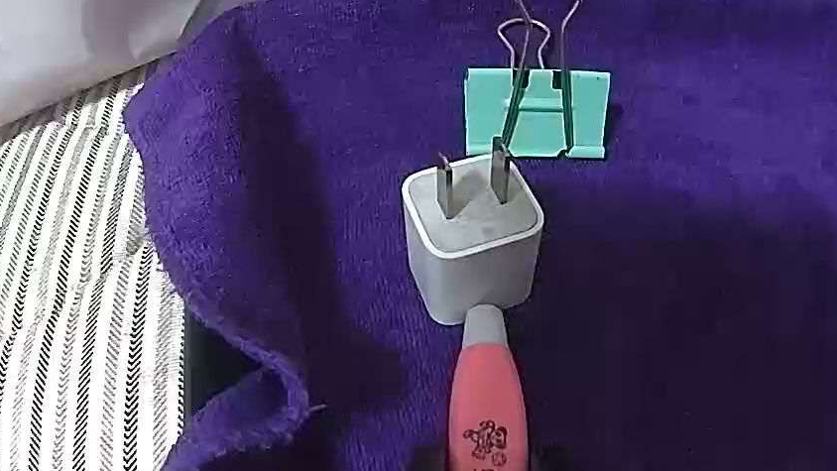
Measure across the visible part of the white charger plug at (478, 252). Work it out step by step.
Real size ~ 3.4 cm
Opposite edges: (455, 162), (493, 306)
Size in the image = sqrt((493 - 455)**2 + (306 - 162)**2) = 149 px
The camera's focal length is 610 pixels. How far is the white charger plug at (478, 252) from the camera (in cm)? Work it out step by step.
Depth = focal length * real size / size in the image = 610 * 3.4 / 149 = 13.9 cm
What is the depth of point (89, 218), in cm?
16.6
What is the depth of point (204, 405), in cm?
10.0
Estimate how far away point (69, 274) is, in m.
0.156
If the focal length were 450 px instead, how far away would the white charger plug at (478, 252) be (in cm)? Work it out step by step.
Depth = focal length * real size / size in the image = 450 * 3.4 / 149 = 10.3 cm
